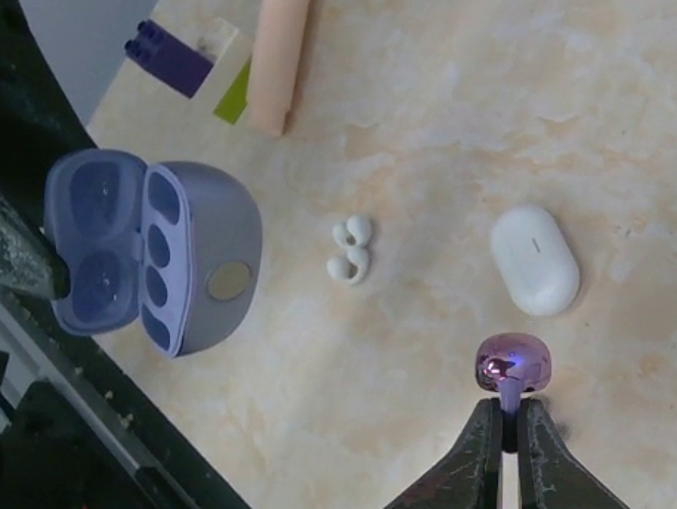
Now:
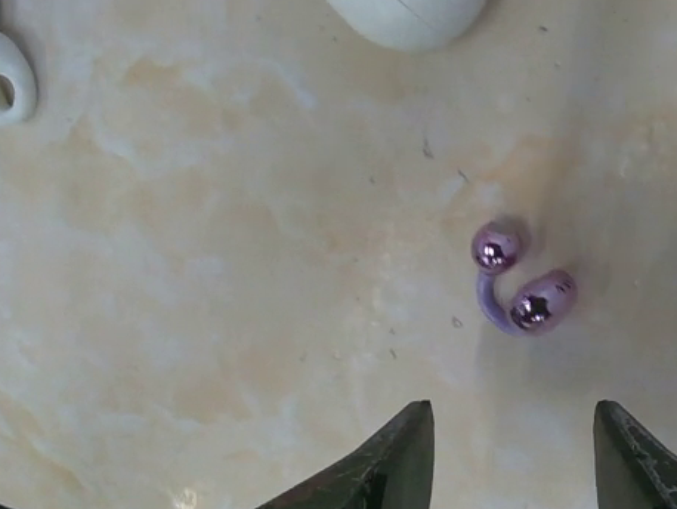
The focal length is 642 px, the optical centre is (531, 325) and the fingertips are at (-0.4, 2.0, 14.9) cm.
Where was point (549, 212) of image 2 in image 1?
[563, 399]
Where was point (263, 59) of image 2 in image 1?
[469, 296]
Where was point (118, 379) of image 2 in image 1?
[322, 415]
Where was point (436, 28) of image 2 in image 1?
[543, 311]
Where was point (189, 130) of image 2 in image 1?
[423, 313]
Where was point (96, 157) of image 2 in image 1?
[374, 310]
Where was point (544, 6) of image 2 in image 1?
[590, 316]
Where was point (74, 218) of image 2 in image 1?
[349, 332]
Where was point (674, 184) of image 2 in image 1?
[619, 404]
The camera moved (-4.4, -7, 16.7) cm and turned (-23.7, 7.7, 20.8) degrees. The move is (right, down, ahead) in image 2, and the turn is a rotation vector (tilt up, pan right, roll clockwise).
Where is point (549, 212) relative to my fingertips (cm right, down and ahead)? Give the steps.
Match in image 1: (563, 399)
Lens distortion: small
With the camera's turn undone = (563, 399) rotated by (23.7, -7.7, -20.8) degrees = (452, 132)
Disparity in x = 452 - 549 = -97 px
Pixels from centre = 452 - 531 = -79 px
Depth = (focal length * move right - pixels from centre * move ahead) / disparity = (642 * (-4.4) - (-79) * 16.7) / (-97) = (-2824.8 - (-1319.3)) / (-97) = -1505.5 / (-97) = 15.5 cm
Right of the camera = (x - centre x) * depth / focal length = (549 - 531) * 15.5 / 642 = 0.4 cm
Down from the camera = (y - centre y) * depth / focal length = (212 - 325) * 15.5 / 642 = -2.7 cm
Offset = (right, down, depth) - fingertips = (0.4, -2.7, 15.5) - (-0.4, 2.0, 14.9) = (0.8, -4.7, 0.6) cm
Between the fingers? no
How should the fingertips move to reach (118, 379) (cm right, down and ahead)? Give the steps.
Match in image 1: (322, 415)
Lens distortion: small
With the camera's turn undone = (322, 415) rotated by (23.7, -7.7, -20.8) degrees = (221, 238)
Disparity in y = 238 - 379 = -141 px
Pixels from centre = 238 - 325 = -87 px
Depth = (focal length * move down - pixels from centre * move ahead) / disparity = (642 * (-7) - (-87) * 16.7) / (-141) = (-4494 - (-1452.9)) / (-141) = -3041.1 / (-141) = 21.6 cm
Right of the camera ~ -14.1 cm
Down from the camera ~ 1.8 cm
Offset = (right, down, depth) - fingertips = (-14.1, 1.8, 21.6) - (-0.4, 2.0, 14.9) = (-13.7, -0.2, 6.7) cm
Between the fingers? no
